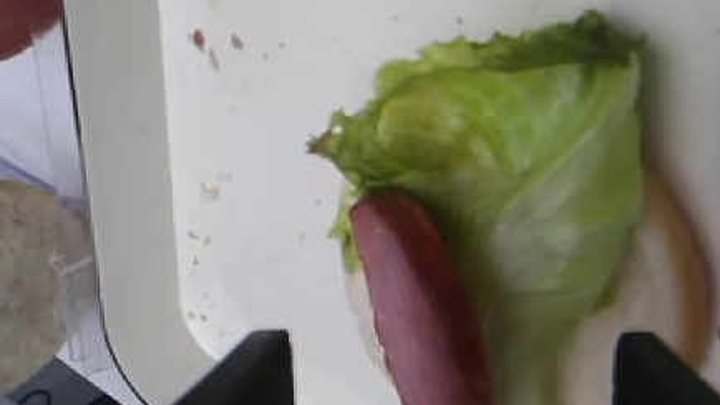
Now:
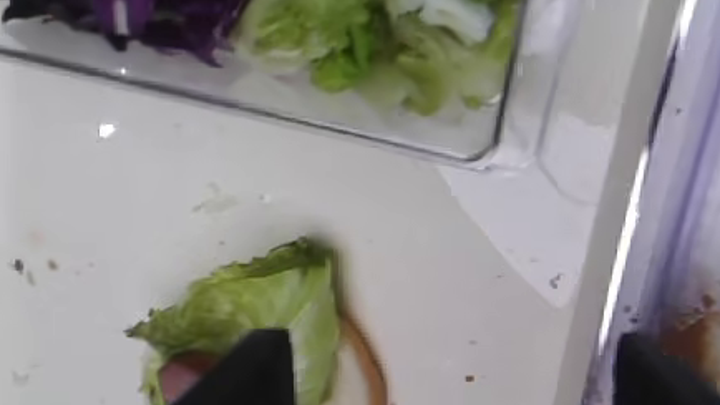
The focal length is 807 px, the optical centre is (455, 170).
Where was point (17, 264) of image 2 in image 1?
[197, 37]
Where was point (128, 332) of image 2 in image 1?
[309, 146]
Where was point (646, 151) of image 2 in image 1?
out of view
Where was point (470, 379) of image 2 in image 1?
out of view
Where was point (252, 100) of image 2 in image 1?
out of view
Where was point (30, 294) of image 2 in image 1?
[216, 81]
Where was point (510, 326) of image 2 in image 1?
out of view
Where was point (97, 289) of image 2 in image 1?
[290, 82]
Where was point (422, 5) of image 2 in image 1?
out of view
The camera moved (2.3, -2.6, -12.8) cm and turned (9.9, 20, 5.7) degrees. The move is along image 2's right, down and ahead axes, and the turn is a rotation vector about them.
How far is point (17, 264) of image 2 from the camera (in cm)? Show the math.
In image 1: (197, 37)
Lens distortion: small
With the camera's turn undone = (197, 37) rotated by (-9.9, -20, -5.7) degrees = (-171, 213)
Shift in x = -171 − 17 = -188 px
Pixels from centre = -171 − 455 = -626 px
Depth = (focal length × move right − pixels from centre × move ahead) ÷ shift = (807 × 2.3 − (-626) × (-12.8)) ÷ (-188) = (1856.1 − 8012.8) ÷ (-188) = -6156.7 ÷ (-188) = 32.7 cm
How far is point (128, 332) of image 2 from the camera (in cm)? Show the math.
In image 1: (309, 146)
Lens distortion: small
With the camera's turn undone = (309, 146) rotated by (-9.9, -20, -5.7) degrees = (-14, 327)
Shift in x = -14 − 128 = -142 px
Pixels from centre = -14 − 455 = -469 px
Depth = (focal length × move right − pixels from centre × move ahead) ÷ shift = (807 × 2.3 − (-469) × (-12.8)) ÷ (-142) = (1856.1 − 6003.2) ÷ (-142) = -4147.1 ÷ (-142) = 29.2 cm
